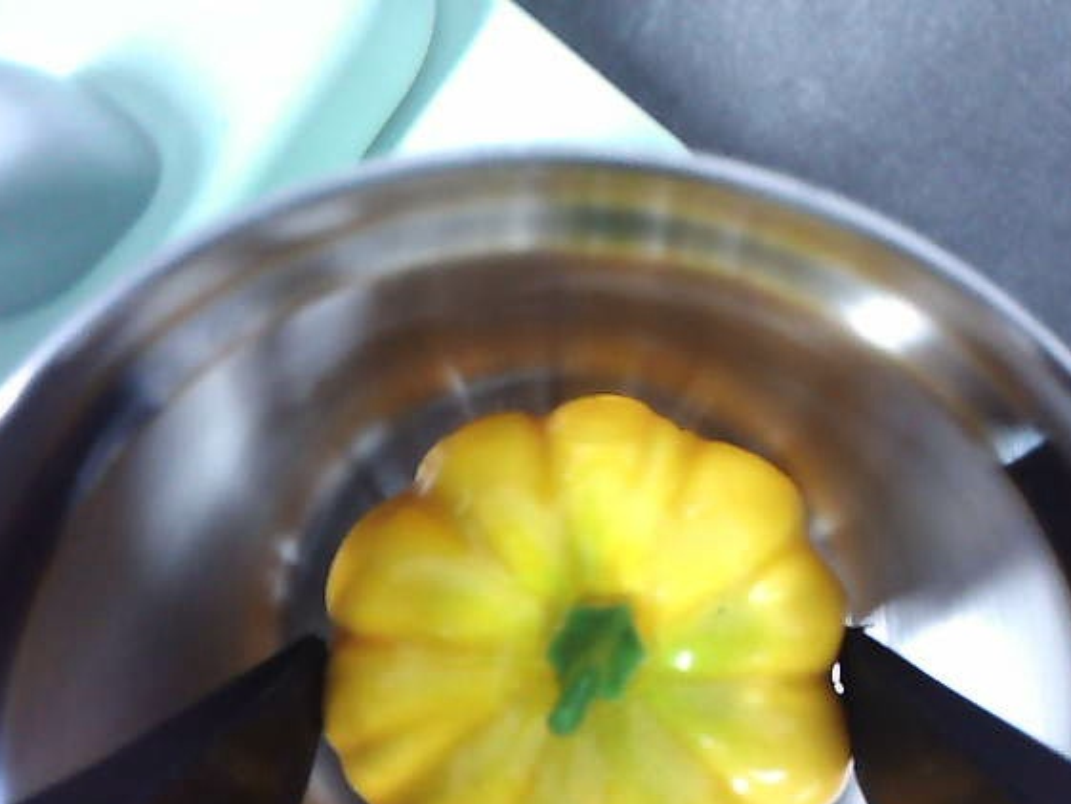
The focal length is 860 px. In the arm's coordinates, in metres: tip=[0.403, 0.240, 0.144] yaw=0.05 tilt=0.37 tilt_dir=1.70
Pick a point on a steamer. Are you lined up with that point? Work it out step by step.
Steamer: at (585, 191)
Spot straight below the gripper: (586, 662)
Gap right in the image ≈ -0.001 m
Gap up in the image ≈ 0.059 m
Image right, in the arm's axes = (cos(yaw), sin(yaw)) = (cos(0.05), sin(0.05)) = (0.999, 0.050)
Image up, in the arm's axes = (-sin(yaw), cos(yaw)) = (-0.050, 0.999)
Move = gap right × image right + gap up × image up = -0.001 × (0.999, 0.050) + 0.059 × (-0.050, 0.999) = (-0.004, 0.059) m
New position = tip + move = (0.403, 0.240) + (-0.004, 0.059) = (0.399, 0.299) m
Length of the move = √((-0.004)² + 0.059²) = 0.059 m
Lined up (within 0.02 m)? 0.059 ≥ 0.02, so no
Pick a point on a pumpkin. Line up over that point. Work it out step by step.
Pumpkin: at (585, 554)
Spot straight below the gripper: (586, 662)
Gap right in the image ≈ 0.000 m
Gap up in the image ≈ 0.017 m
Image right, in the arm's axes = (cos(yaw), sin(yaw)) = (cos(0.05), sin(0.05)) = (0.999, 0.050)
Image up, in the arm's axes = (-sin(yaw), cos(yaw)) = (-0.050, 0.999)
Move = gap right × image right + gap up × image up = 0.000 × (0.999, 0.050) + 0.017 × (-0.050, 0.999) = (-0.001, 0.017) m
New position = tip + move = (0.403, 0.240) + (-0.001, 0.017) = (0.402, 0.257) m
Length of the move = √((-0.001)² + 0.017²) = 0.017 m
Lined up before the move (within 0.02 m)? 0.017 < 0.02, so yes
